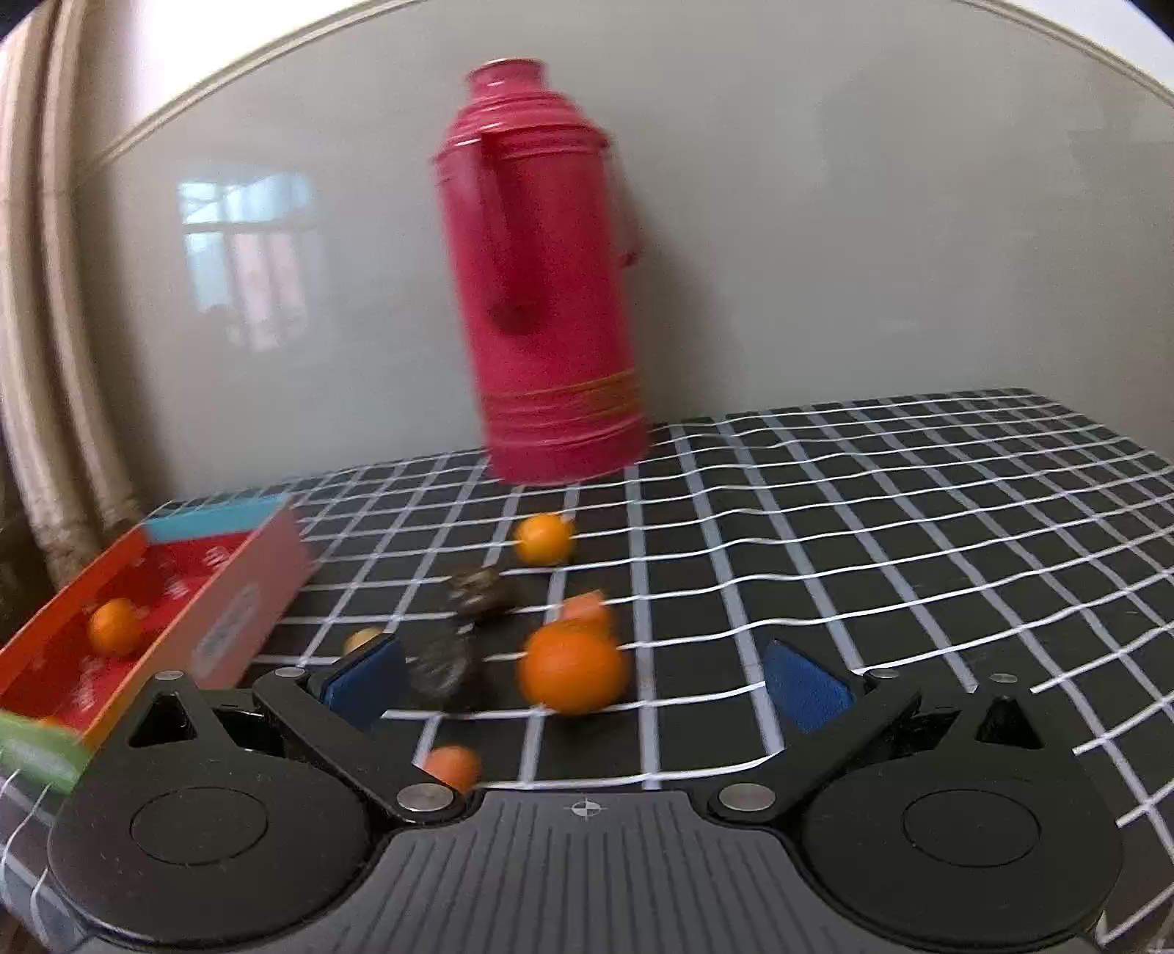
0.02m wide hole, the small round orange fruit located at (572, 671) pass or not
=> No
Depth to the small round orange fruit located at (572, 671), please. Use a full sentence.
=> The camera's distance to the small round orange fruit located at (572, 671) comes out to 0.204m.
